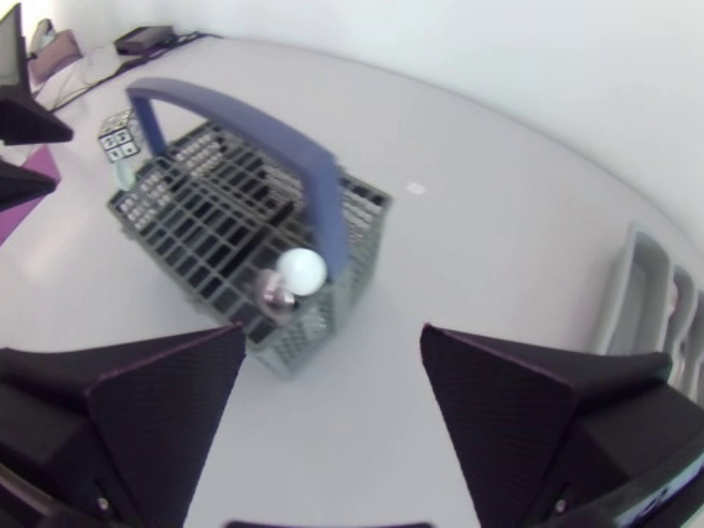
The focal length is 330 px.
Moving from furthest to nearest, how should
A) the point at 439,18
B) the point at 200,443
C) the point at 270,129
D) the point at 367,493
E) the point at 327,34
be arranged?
1. the point at 327,34
2. the point at 439,18
3. the point at 367,493
4. the point at 270,129
5. the point at 200,443

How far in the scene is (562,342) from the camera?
0.305 m

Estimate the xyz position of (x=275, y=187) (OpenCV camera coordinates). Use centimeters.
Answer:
(-6.0, -6.0, 25.2)

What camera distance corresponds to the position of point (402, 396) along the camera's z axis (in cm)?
28.5

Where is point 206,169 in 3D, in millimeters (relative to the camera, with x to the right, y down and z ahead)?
(-127, -82, 263)

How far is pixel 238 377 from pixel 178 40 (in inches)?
37.51

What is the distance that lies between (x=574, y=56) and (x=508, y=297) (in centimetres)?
40.3

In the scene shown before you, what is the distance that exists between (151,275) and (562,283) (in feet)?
1.601

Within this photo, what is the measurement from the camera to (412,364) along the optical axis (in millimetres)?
301

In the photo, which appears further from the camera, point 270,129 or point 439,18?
point 439,18

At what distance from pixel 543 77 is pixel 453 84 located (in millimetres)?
174

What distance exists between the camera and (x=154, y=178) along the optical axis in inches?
10.19

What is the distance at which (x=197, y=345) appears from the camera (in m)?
0.075

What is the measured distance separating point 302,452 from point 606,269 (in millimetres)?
423

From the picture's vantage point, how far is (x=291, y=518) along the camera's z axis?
0.225 meters

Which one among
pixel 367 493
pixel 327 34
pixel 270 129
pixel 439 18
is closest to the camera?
pixel 270 129

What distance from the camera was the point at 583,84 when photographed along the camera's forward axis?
0.386 m

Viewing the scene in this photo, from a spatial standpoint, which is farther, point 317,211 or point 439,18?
point 439,18

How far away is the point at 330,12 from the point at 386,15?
0.421 feet

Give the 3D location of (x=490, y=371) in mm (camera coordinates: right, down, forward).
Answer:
(32, 25, 71)

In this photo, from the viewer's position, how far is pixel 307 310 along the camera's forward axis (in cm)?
19.9

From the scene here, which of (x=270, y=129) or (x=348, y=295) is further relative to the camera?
(x=348, y=295)

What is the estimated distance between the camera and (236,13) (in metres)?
0.639
